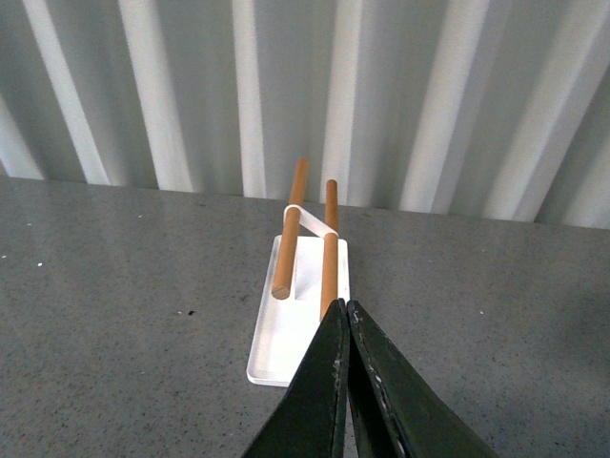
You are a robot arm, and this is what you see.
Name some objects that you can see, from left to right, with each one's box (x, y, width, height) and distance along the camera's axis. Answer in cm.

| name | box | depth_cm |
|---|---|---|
| gray curtain | [0, 0, 610, 228] | 59.7 |
| white plastic tray | [247, 236, 103, 150] | 43.1 |
| wooden dowel | [272, 158, 36, 142] | 31.2 |
| wooden dowel | [320, 180, 18, 141] | 35.9 |

